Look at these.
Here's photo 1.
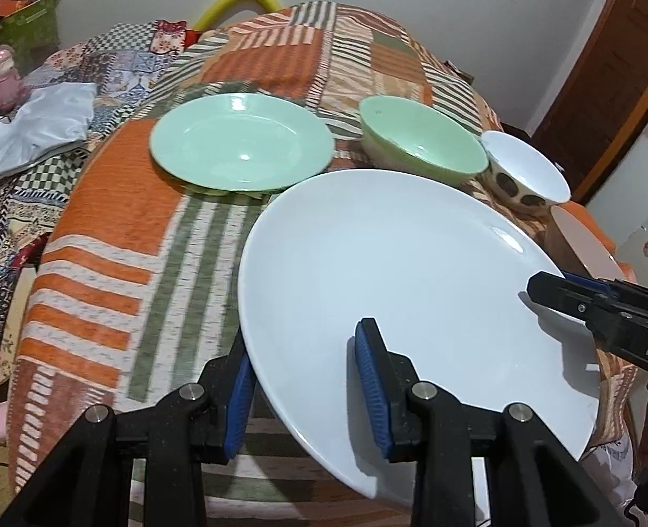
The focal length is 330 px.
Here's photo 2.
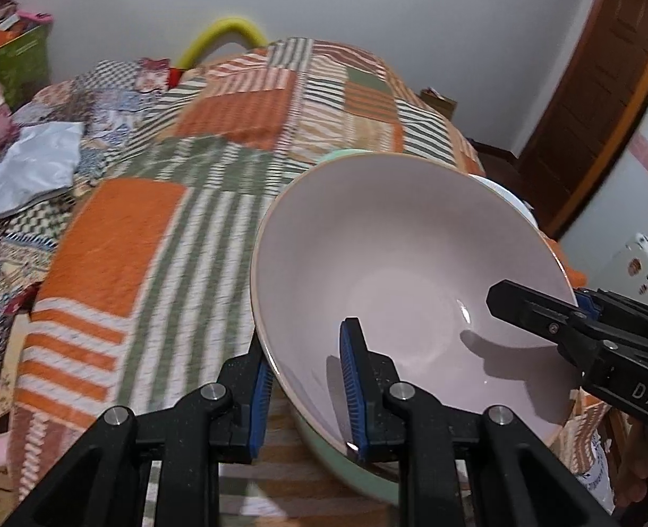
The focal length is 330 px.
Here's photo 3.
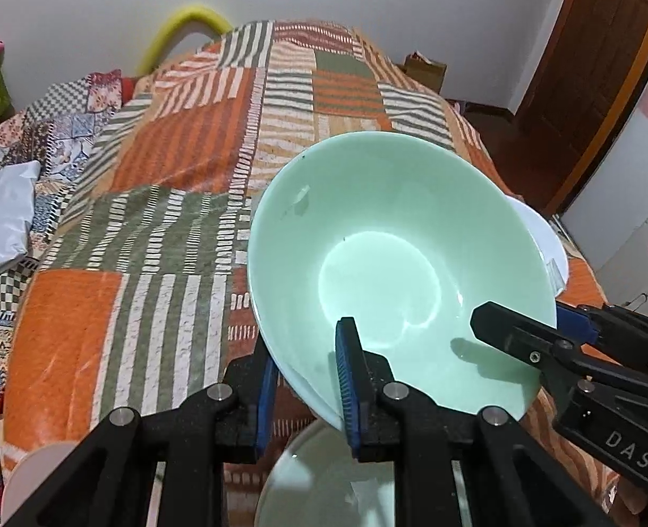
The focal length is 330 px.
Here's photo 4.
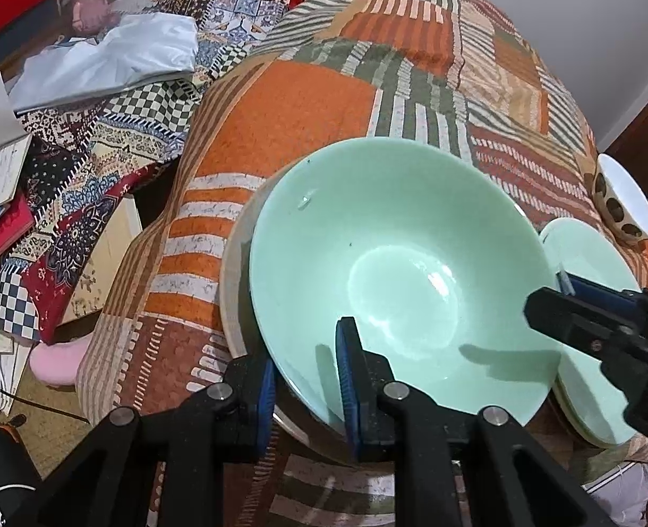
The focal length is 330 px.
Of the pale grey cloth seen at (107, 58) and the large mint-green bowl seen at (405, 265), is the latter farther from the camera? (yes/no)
no
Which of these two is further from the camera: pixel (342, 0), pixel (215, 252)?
pixel (342, 0)
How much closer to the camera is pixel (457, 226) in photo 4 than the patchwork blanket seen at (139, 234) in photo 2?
117 mm
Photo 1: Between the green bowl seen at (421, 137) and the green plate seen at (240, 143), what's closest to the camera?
the green plate
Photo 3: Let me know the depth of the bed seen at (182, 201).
332 mm
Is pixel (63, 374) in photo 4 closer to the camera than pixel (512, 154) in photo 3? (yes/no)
yes
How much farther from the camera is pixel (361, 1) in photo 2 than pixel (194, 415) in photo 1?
1136 mm
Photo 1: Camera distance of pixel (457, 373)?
134 mm
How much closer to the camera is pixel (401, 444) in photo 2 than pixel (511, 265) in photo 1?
117 mm
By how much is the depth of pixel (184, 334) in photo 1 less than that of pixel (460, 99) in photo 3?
1651 mm
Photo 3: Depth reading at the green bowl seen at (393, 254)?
173 mm
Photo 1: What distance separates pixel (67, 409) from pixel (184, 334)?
87 mm
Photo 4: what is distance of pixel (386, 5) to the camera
467 mm
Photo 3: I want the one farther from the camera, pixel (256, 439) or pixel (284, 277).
pixel (284, 277)
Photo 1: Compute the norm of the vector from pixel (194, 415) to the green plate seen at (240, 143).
287 mm
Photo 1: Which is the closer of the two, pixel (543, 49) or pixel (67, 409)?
pixel (67, 409)
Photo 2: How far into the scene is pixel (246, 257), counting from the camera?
293 mm
